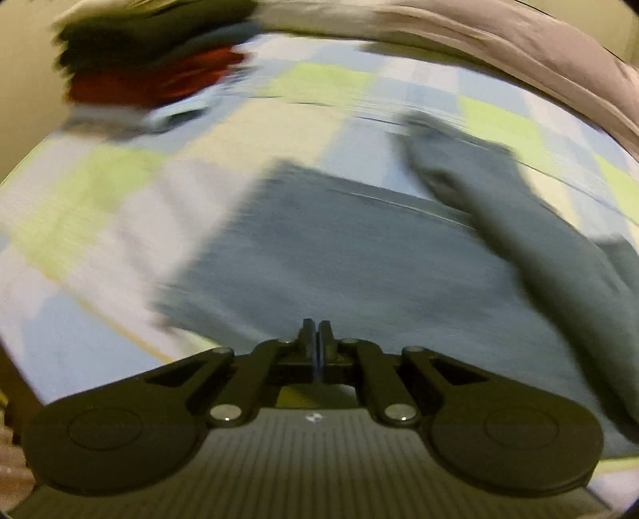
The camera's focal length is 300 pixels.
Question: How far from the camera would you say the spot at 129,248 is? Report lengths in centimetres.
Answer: 20.1 centimetres

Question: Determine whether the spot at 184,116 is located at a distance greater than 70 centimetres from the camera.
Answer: nope

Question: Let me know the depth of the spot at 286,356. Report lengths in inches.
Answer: 4.0 inches

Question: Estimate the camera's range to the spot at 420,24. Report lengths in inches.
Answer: 16.1 inches

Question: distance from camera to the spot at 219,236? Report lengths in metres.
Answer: 0.201 metres

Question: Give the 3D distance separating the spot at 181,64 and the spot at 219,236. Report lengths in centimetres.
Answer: 26.4 centimetres

